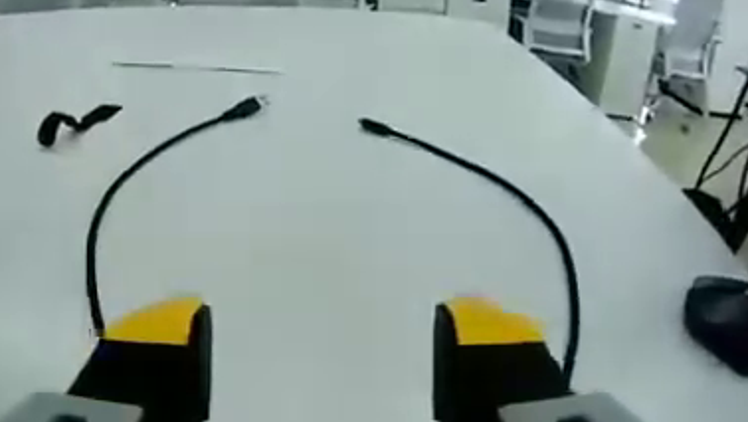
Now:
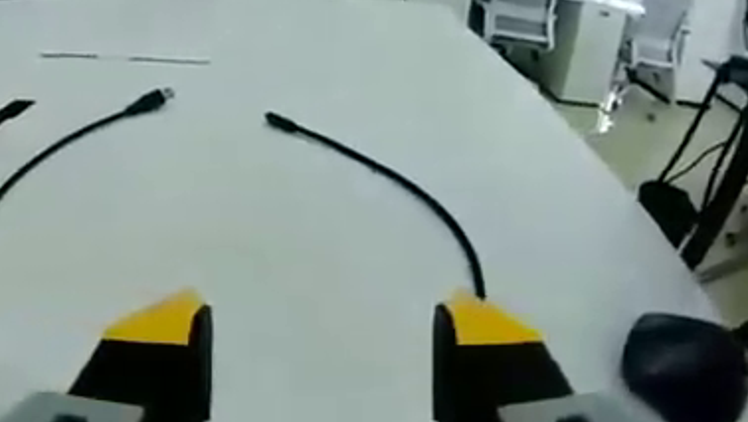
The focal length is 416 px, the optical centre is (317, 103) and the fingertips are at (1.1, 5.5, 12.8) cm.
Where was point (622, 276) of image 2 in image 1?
[675, 249]
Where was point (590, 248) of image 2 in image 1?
[648, 228]
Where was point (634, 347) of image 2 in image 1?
[693, 299]
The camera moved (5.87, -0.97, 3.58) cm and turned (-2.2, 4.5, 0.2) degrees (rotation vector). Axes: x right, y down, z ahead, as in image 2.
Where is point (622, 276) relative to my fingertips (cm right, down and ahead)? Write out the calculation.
In image 1: (675, 249)
Lens distortion: too large to triangulate
Depth by eye ≈ 20.6 cm
Right of the camera ≈ 20.5 cm
Down from the camera ≈ 11.6 cm
Offset = (right, down, depth) - fingertips = (20.5, 11.6, 20.6) - (1.1, 5.5, 12.8) = (19.4, 6.1, 7.8) cm
Between the fingers? no
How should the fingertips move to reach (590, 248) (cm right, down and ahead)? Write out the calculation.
In image 1: (648, 228)
Lens distortion: too large to triangulate
Depth by eye ≈ 23.4 cm
Right of the camera ≈ 19.2 cm
Down from the camera ≈ 10.2 cm
Offset = (right, down, depth) - fingertips = (19.2, 10.2, 23.4) - (1.1, 5.5, 12.8) = (18.1, 4.7, 10.6) cm
Between the fingers? no
